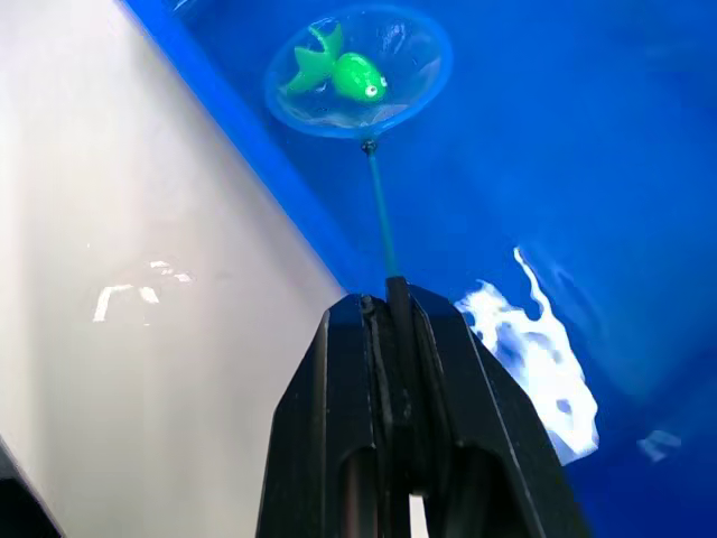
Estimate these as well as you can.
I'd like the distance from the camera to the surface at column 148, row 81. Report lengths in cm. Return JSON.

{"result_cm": 20.0}

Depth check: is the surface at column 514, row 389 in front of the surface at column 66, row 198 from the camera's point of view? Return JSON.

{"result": true}

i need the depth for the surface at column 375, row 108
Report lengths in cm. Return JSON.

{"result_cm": 16.1}

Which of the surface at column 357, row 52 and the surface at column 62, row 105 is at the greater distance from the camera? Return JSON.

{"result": "surface at column 62, row 105"}

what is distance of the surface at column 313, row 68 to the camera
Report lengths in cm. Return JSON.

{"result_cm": 17.2}

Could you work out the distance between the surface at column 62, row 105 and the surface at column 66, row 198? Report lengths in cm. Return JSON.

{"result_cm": 4.8}

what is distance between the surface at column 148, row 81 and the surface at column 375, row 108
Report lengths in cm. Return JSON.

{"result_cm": 11.4}

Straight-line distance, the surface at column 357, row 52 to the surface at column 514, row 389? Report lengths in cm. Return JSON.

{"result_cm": 15.6}

